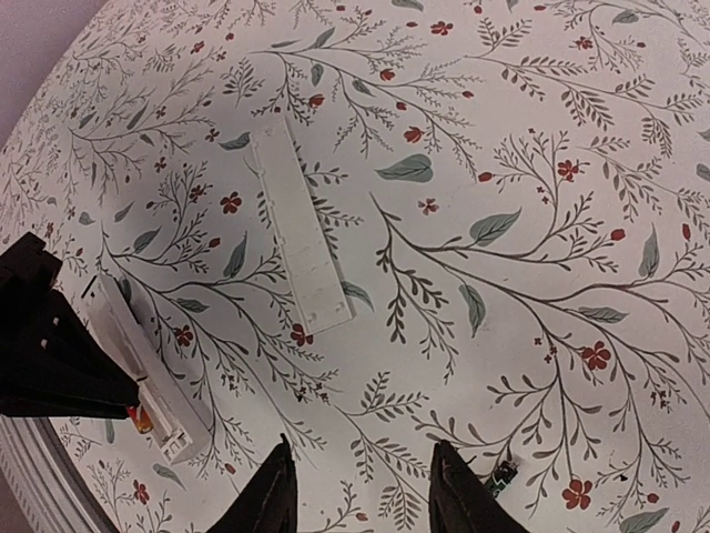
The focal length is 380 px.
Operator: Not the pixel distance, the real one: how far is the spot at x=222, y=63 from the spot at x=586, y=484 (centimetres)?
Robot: 40.6
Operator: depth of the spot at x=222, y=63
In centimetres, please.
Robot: 29.2
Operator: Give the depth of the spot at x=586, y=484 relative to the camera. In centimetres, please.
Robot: 15.1
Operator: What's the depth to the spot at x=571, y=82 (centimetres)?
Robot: 20.4
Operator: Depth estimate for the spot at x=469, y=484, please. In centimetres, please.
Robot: 6.8
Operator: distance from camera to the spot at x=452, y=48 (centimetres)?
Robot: 23.3
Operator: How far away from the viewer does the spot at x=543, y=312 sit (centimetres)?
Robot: 18.0
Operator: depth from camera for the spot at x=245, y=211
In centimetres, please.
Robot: 24.3
